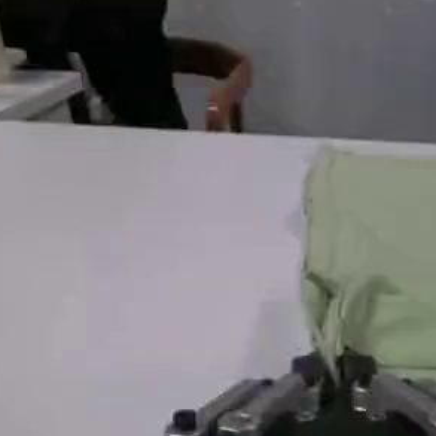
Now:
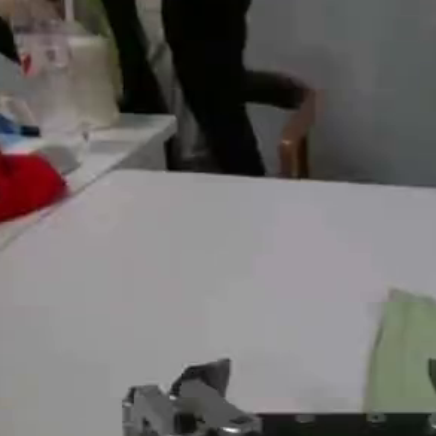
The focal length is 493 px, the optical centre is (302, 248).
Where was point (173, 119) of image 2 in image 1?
[77, 76]
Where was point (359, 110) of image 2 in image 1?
[301, 84]
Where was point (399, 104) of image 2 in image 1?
[343, 78]
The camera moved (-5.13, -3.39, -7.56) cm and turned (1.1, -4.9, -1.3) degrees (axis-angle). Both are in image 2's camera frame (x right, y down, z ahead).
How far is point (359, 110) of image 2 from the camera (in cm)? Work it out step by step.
In image 1: (301, 84)
Lens distortion: small
Without the rotation = (301, 84) rotated by (-1.1, 4.9, 1.3) degrees = (347, 94)
Parallax in y = 94 − 110 = -16 px
Pixels from centre = 94 − 248 = -154 px
Depth = (focal length × move down − pixels from centre × move ahead) ÷ parallax = (493 × (-3.39) − (-154) × (-7.56)) ÷ (-16) = (-1671.27 − 1164.24) ÷ (-16) = -2835.51 ÷ (-16) = 177.2 cm
